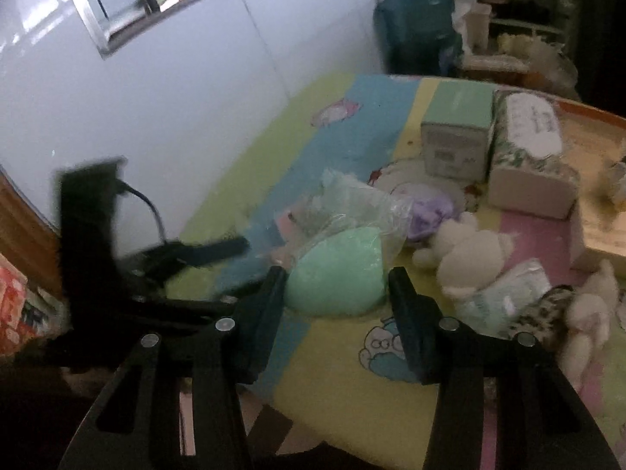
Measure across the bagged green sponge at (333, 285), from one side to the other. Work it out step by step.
Actual span ≈ 3.4 cm
Edges: (330, 236), (336, 315)
Apparent span = √((336 − 330)² + (315 − 236)²) = 79 px
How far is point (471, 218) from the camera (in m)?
0.194
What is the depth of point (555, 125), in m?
0.183
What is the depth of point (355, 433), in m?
0.137
